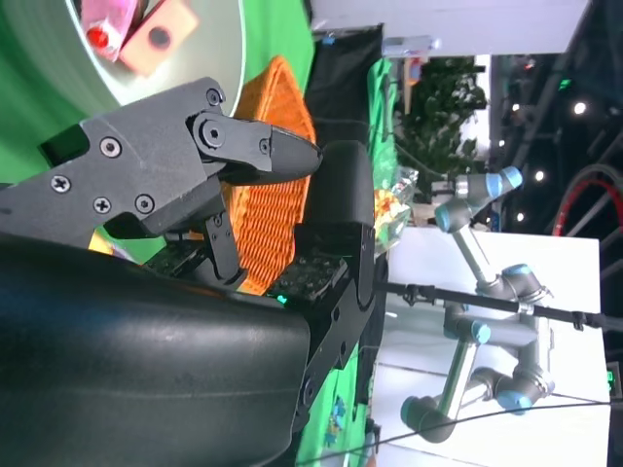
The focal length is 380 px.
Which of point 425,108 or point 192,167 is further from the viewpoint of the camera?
point 425,108

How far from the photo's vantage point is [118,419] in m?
0.064

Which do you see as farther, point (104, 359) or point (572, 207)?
point (572, 207)

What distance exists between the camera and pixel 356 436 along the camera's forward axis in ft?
3.902

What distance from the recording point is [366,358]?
1.178m

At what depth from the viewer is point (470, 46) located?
2.475m

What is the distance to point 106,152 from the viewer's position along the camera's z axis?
3.40 inches

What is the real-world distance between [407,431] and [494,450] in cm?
37.9

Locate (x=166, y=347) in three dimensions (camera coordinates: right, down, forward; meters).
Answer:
(-0.028, 0.021, 0.070)

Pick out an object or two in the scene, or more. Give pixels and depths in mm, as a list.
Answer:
- basket (268,209): 559 mm

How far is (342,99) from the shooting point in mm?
1122

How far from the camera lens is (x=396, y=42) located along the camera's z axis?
3.972ft

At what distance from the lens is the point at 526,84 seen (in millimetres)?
4601

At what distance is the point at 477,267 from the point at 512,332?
0.975 ft

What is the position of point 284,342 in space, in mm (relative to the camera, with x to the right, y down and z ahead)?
(-8, 28, 94)

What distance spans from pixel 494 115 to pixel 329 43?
426.9 centimetres

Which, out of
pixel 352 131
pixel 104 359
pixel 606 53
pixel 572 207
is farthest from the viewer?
pixel 572 207

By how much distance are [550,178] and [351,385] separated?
463.3 centimetres
